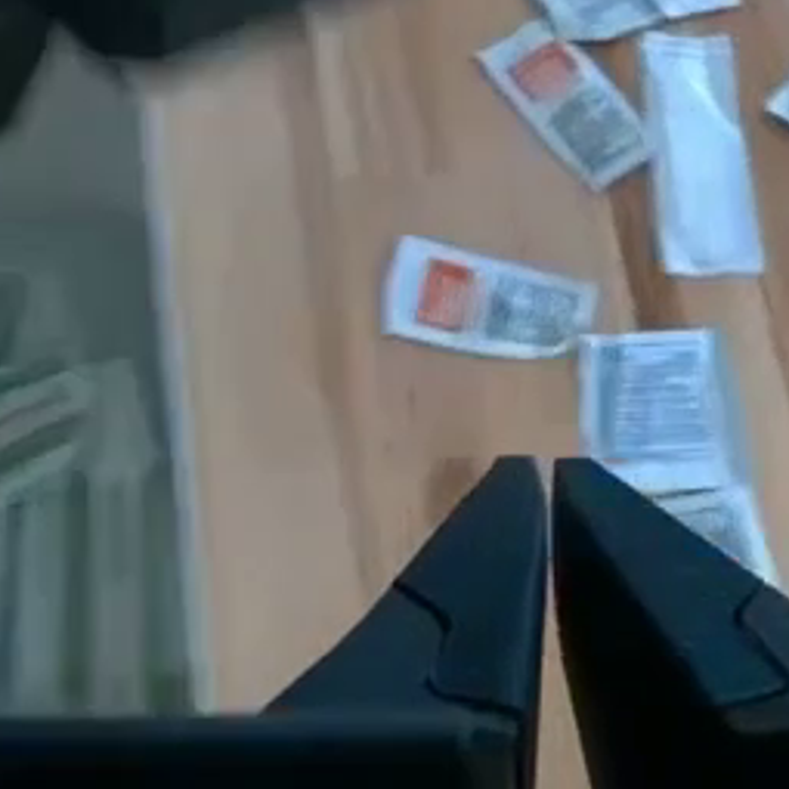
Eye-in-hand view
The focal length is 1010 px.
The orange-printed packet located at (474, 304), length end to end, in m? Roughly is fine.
0.06 meters, roughly.
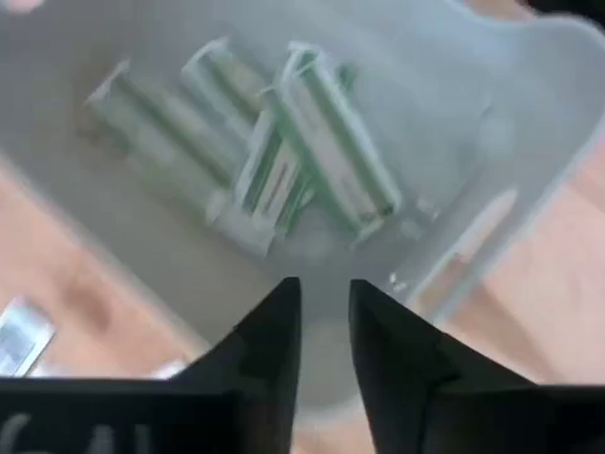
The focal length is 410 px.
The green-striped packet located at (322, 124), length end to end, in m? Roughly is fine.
0.09 meters, roughly.
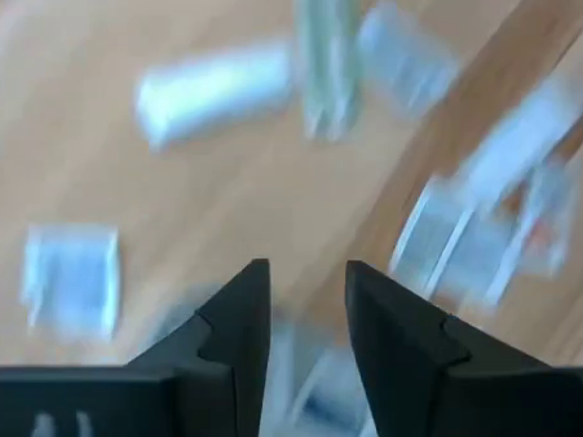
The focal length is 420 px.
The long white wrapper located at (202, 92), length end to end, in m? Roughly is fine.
0.09 meters, roughly.
